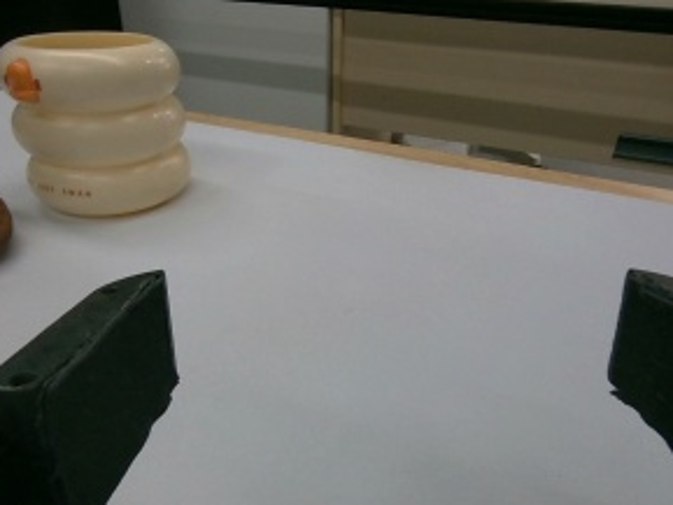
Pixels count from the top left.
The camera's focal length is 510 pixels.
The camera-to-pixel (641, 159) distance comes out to 4.2 feet.
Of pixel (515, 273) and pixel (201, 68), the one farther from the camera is pixel (201, 68).
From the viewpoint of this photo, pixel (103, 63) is 0.9 feet away.
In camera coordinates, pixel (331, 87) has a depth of 4.9 feet.
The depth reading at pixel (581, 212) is 1.1 feet.
